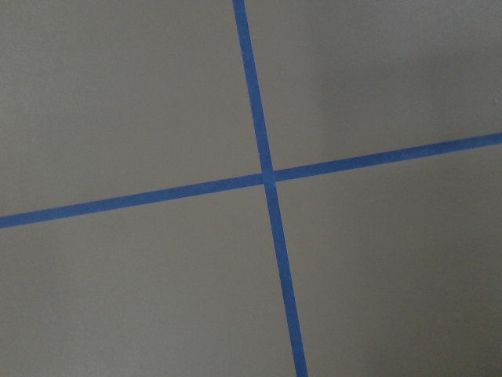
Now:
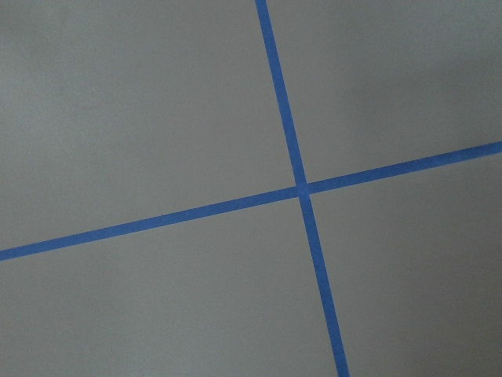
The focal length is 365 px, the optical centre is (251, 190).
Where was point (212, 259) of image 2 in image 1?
[168, 247]
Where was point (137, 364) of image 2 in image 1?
[82, 357]
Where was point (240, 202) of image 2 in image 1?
[202, 187]
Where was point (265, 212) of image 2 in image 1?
[228, 199]
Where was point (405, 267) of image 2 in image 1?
[368, 260]
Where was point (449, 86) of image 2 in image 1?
[421, 79]
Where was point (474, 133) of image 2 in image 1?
[442, 129]
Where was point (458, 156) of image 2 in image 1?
[425, 151]
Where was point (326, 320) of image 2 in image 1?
[286, 313]
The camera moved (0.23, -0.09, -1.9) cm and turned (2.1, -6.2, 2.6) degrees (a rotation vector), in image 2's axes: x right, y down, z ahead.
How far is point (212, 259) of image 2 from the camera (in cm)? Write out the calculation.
Same point in image 1: (168, 247)
Lens distortion: small
Corrected for the turn = (168, 247) rotated by (-2.1, 6.2, -2.6) degrees = (211, 262)
Shift in y = 262 - 259 = 3 px, too small to triangulate
Estimated depth ≈ 34.3 cm
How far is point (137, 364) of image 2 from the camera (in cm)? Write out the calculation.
Same point in image 1: (82, 357)
Lens distortion: small
Corrected for the turn = (82, 357) rotated by (-2.1, 6.2, -2.6) degrees = (133, 373)
Shift in y = 373 - 364 = 9 px, too small to triangulate
Estimated depth ≈ 35.0 cm
